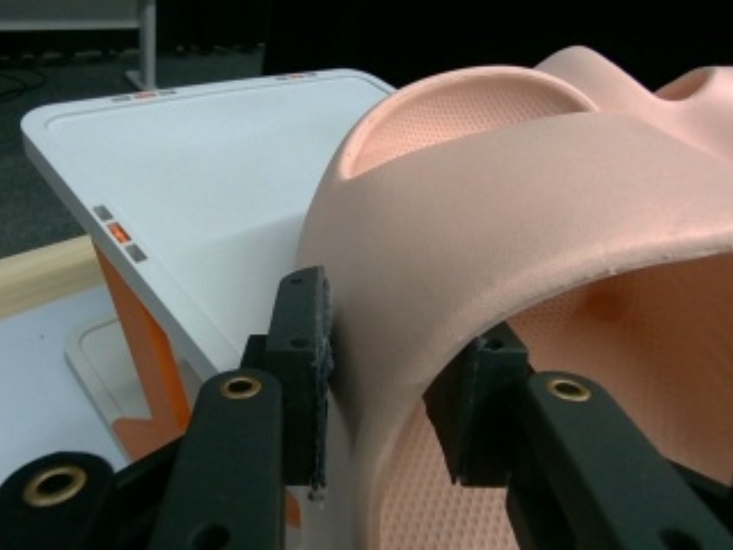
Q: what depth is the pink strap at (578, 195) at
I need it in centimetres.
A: 8.3 cm
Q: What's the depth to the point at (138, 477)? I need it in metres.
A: 0.062 m
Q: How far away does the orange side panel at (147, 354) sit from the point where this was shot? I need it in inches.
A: 7.6 in
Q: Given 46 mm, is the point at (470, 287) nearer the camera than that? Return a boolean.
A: false
